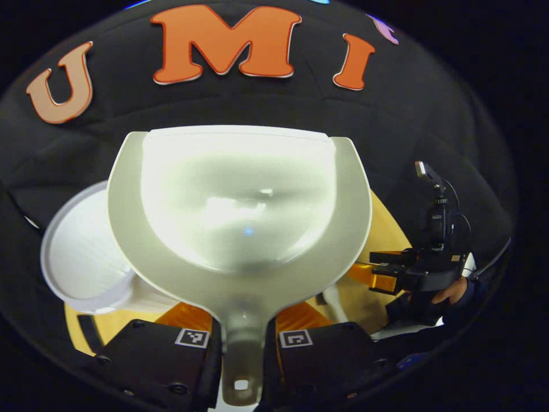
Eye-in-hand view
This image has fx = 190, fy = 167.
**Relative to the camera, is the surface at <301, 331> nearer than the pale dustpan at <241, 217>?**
yes

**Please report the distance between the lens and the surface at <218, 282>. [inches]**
4.7 inches

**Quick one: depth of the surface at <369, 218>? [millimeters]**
126 millimeters

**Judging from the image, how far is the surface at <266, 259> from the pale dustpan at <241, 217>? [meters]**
0.045 meters

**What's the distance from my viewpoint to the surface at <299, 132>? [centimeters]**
15.4 centimeters

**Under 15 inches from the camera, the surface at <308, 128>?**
no

